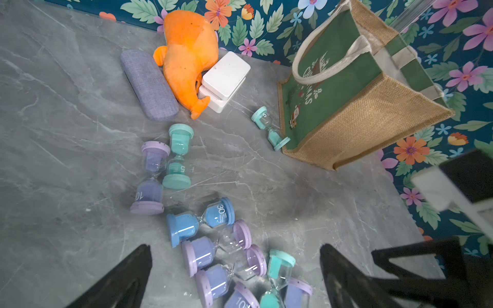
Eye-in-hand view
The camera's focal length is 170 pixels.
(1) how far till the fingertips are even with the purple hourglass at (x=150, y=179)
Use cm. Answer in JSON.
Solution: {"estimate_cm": 15.3}
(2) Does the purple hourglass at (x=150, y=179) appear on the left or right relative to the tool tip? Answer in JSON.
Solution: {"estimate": "left"}
